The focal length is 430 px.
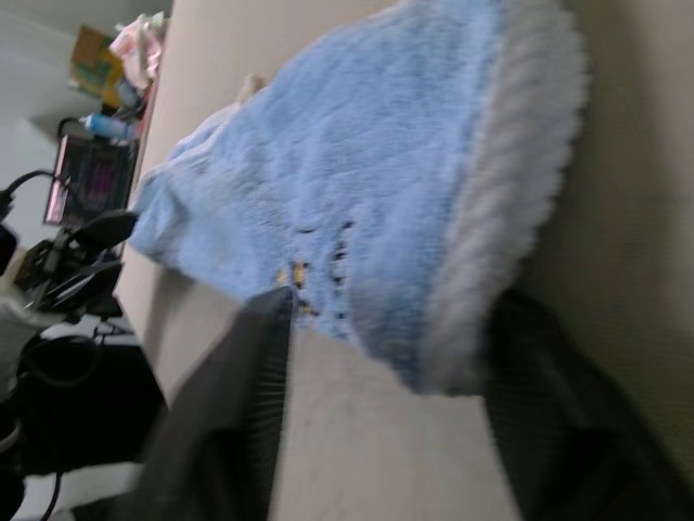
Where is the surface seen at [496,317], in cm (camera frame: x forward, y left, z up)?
(7.4, -2.6, -1.0)

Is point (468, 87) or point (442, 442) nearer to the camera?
point (468, 87)

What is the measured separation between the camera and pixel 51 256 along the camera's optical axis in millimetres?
344

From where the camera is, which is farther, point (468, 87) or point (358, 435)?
point (358, 435)

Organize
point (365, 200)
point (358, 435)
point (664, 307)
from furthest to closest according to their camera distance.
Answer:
1. point (358, 435)
2. point (365, 200)
3. point (664, 307)

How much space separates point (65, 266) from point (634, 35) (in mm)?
394

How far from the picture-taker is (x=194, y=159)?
23.3cm

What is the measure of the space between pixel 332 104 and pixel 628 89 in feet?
0.232

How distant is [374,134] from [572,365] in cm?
6.5

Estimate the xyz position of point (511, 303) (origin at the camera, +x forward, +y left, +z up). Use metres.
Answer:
(0.074, -0.029, -0.008)

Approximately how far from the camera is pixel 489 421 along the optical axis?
0.265ft

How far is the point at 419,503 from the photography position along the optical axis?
108mm

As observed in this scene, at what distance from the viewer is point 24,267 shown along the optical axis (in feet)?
1.136

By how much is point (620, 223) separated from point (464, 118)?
34mm

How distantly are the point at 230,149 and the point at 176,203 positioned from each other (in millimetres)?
91

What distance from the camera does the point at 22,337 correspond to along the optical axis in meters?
0.390

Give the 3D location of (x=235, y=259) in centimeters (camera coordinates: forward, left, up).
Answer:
(18.6, 4.8, 0.0)

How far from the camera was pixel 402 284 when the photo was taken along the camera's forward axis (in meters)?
0.077

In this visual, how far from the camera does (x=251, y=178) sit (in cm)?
16.6

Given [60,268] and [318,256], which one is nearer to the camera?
[318,256]

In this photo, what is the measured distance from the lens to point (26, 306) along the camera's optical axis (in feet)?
1.133

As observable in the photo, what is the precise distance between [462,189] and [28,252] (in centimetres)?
40.1

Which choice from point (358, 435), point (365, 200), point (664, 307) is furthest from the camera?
point (358, 435)
